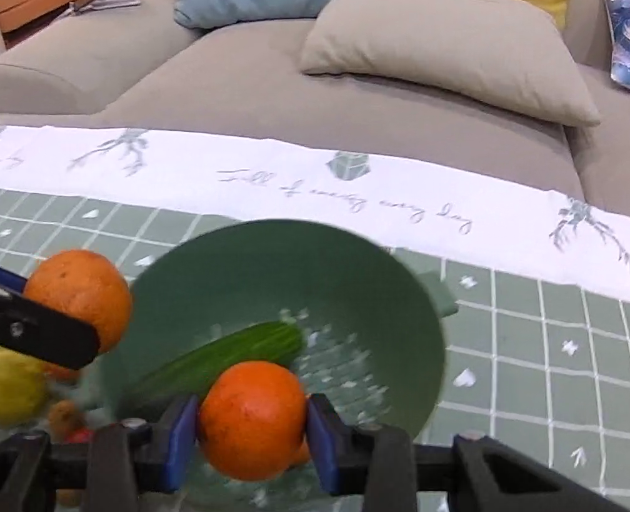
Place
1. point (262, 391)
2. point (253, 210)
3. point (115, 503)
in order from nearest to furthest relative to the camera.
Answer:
point (115, 503) → point (262, 391) → point (253, 210)

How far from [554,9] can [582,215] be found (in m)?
0.637

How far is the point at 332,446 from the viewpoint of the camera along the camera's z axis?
100 mm

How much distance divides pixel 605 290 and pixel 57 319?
452mm

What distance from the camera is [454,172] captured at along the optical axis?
0.517m

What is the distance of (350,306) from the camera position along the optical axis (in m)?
0.335

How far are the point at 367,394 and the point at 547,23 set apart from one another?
78.7 centimetres

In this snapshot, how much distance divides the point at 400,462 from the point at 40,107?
2.737 feet

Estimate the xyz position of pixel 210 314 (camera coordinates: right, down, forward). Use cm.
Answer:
(-7.6, 4.3, 33.4)

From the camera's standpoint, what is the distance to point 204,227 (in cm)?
44.0

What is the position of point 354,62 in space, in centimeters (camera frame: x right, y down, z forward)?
(6.4, -28.1, 64.3)

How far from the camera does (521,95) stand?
582mm

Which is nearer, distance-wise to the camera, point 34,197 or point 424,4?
point 34,197

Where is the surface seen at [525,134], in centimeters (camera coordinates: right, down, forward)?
(29.9, -17.2, 59.8)

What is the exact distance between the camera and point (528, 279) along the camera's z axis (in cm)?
40.2

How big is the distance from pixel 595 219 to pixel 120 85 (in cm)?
75.5

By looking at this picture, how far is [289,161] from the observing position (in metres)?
0.525

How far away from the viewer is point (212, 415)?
129mm

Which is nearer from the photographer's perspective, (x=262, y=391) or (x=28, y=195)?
(x=262, y=391)

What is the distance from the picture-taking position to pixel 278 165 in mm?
517

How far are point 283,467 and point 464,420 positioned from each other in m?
0.212

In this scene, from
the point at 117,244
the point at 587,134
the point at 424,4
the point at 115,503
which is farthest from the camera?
the point at 424,4

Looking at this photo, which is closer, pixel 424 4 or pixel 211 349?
pixel 211 349
